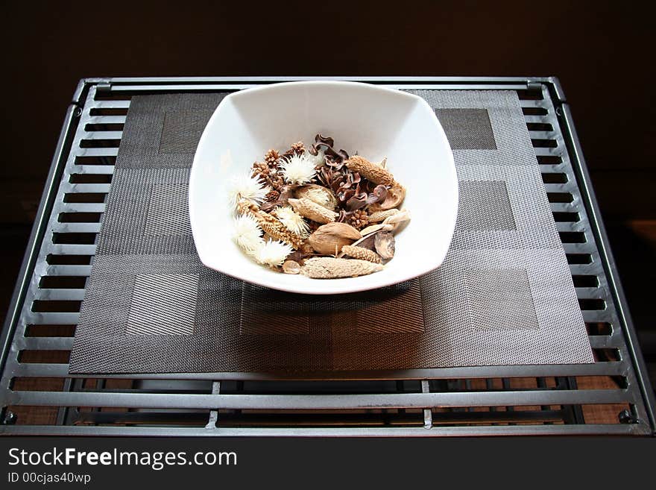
Question: What's the spatial distance between the metal slat at x=319, y=398 and the seed pod at x=338, y=268?
[a] 11.4 cm [b] 2.9 cm [c] 5.8 cm
Answer: a

Question: What's the z-distance of the gray placemat at x=331, y=333 from the camera?
[a] 134.9 cm [b] 56.1 cm [c] 87.0 cm
Answer: b

Question: Which is farther away in this picture, the square bowl at x=352, y=133 or the seed pod at x=338, y=268?
[a] the square bowl [b] the seed pod
Answer: a

Question: I want to know how far the metal slat at x=319, y=398 is from the camera.
[a] 53.5 cm [b] 115.0 cm
Answer: a

